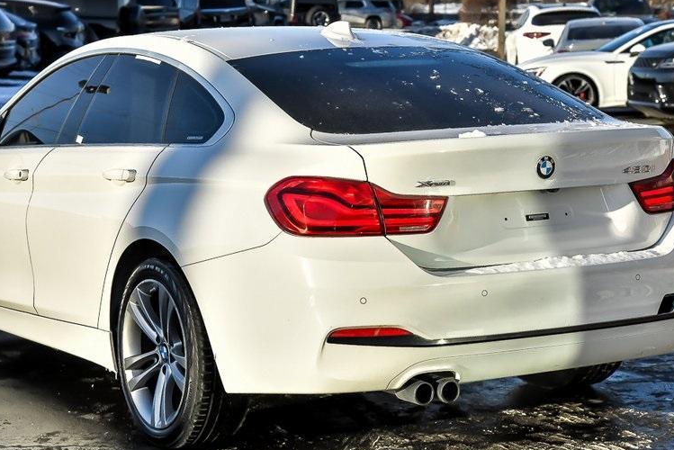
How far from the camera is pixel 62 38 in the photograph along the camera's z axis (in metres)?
31.8

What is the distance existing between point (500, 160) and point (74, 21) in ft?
94.4

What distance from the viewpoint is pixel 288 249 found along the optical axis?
4.41 metres

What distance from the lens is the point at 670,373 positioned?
19.5 ft

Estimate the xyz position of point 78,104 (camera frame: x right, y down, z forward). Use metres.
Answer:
(-1.06, -0.49, 5.81)

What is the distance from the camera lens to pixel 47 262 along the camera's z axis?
5607 millimetres

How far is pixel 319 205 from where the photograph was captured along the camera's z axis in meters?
4.41

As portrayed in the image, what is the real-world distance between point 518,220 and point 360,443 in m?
1.00

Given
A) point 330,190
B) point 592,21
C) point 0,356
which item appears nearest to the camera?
point 330,190

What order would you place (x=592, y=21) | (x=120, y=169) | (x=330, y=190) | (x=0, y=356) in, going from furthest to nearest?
1. (x=592, y=21)
2. (x=0, y=356)
3. (x=120, y=169)
4. (x=330, y=190)

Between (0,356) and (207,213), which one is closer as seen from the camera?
(207,213)

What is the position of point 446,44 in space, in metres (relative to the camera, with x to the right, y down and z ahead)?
(0.46, -0.76, 6.01)

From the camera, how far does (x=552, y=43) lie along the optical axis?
24.6 metres

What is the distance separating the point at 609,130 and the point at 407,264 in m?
0.93

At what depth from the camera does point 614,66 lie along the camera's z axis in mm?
20237

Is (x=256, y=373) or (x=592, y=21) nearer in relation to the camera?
(x=256, y=373)

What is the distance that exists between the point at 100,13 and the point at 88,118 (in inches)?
1237

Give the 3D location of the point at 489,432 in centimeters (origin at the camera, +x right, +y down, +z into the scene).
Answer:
(54, 74, 513)

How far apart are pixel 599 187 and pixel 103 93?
208cm

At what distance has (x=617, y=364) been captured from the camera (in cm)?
555

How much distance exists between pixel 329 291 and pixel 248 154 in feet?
1.96

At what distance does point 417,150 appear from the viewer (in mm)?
4466

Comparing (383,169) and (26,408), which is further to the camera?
(26,408)
